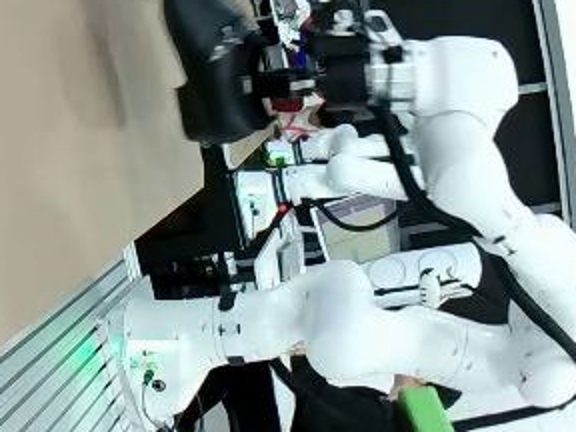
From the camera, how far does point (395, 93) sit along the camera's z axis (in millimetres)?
832

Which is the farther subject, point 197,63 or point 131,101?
point 131,101

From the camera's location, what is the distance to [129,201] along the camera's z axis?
851 millimetres

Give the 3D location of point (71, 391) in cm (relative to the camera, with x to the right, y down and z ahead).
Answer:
(-27.8, 23.0, 89.5)

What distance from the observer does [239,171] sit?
84.84 inches

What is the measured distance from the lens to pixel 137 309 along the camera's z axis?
3.583 ft

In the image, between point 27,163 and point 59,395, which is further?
point 59,395

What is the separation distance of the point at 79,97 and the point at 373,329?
49.1 centimetres

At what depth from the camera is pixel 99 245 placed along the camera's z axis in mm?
745

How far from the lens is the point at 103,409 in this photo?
0.98 meters

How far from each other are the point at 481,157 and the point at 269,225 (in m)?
1.51

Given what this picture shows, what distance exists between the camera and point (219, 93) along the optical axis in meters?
0.82

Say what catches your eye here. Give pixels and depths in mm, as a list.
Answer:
- shoes (209, 47): 802 mm

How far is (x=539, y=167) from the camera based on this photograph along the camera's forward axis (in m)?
4.35

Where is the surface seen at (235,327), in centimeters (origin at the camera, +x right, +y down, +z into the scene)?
(-7.8, 16.7, 107.9)

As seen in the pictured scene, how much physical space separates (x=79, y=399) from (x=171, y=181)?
0.34 metres

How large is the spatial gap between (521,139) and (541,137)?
0.13 metres

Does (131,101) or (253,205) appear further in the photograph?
(253,205)
